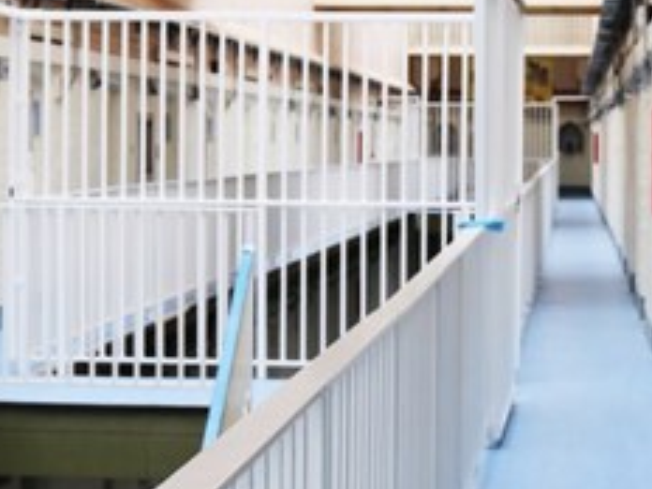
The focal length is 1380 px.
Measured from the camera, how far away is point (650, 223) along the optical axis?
11.8m

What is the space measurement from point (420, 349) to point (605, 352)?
7.44 m

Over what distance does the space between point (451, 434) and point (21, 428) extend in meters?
4.55

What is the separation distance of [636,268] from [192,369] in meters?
5.37

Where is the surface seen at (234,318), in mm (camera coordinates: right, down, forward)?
(-386, 319, 6101)

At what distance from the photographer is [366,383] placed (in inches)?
117

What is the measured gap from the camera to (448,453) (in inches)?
181

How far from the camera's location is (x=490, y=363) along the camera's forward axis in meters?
6.73

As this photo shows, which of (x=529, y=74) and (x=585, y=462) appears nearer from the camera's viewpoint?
(x=585, y=462)

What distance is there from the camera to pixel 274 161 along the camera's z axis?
19223 millimetres

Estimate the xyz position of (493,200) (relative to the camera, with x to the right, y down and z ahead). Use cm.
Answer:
(88, -23, 720)

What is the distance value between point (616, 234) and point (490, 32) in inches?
537

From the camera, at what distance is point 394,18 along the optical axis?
7.56 m

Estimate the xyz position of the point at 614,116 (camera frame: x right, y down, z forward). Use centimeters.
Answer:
(451, -200, 2122)

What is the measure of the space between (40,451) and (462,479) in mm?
4069

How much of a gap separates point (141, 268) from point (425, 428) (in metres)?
4.59

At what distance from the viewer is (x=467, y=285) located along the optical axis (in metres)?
5.14

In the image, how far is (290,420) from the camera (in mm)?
2175

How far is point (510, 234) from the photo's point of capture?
8.20m
